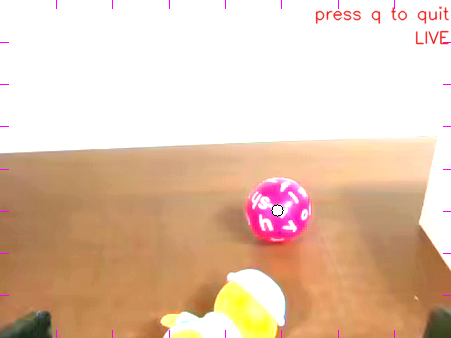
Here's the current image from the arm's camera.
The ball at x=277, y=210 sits 369 millimeters from the camera.
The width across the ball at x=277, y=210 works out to 65 millimeters.
